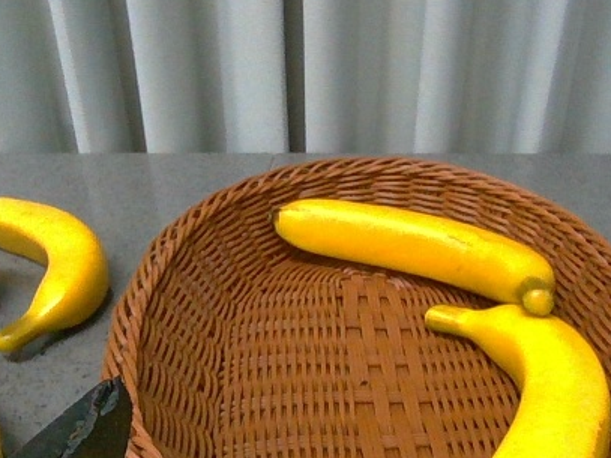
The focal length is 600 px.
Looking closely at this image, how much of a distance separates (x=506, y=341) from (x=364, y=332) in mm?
80

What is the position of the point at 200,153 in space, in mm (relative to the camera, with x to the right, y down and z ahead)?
(-112, -79, 639)

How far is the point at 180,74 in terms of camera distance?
0.619 metres

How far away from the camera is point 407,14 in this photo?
23.59 inches

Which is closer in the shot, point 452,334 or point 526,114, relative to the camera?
point 452,334

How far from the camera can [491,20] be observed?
607 mm

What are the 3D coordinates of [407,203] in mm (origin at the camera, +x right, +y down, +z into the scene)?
(73, -18, 429)

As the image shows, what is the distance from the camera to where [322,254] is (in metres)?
0.399

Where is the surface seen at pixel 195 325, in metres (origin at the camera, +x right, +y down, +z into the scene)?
(-0.060, 0.053, 0.324)

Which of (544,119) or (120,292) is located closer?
(120,292)

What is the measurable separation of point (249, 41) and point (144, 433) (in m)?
0.462

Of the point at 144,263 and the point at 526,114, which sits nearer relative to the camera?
the point at 144,263

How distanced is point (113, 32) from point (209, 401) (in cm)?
45.9

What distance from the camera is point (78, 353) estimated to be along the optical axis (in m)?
0.346

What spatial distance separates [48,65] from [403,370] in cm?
51.9

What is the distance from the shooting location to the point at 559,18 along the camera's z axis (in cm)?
57.4

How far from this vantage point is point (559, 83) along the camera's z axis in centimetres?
61.2

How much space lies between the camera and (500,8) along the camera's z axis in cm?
60.3

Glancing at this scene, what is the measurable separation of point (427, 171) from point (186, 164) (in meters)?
0.284

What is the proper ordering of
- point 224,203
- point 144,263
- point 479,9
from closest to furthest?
point 144,263 → point 224,203 → point 479,9

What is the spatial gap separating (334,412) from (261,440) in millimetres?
39

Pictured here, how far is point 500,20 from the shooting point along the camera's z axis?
1.994ft

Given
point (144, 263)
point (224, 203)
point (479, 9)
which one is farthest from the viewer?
point (479, 9)
